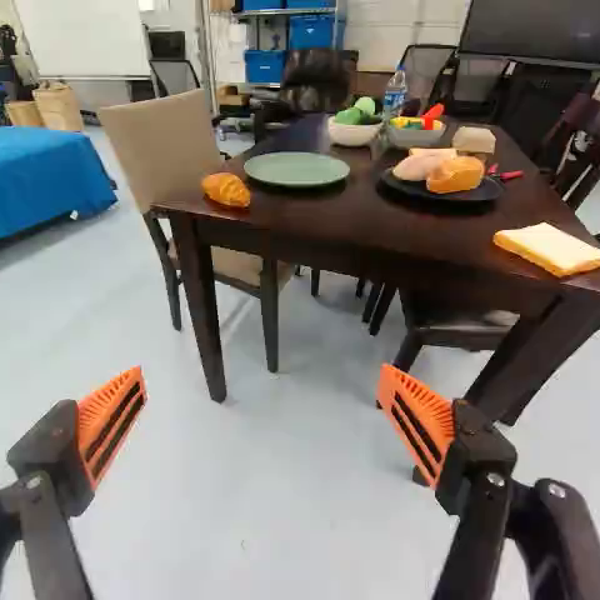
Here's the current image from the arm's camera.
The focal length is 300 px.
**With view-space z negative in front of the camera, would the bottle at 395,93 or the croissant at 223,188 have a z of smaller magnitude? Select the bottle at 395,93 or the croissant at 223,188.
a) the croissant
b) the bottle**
a)

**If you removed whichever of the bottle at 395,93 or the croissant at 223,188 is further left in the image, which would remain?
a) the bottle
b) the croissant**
a)

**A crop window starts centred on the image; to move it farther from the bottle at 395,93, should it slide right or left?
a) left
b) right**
a)

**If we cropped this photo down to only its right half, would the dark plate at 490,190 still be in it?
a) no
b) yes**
b)

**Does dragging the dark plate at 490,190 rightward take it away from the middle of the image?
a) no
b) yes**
b)

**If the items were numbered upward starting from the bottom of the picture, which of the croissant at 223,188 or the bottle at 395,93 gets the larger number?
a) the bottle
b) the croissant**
a)

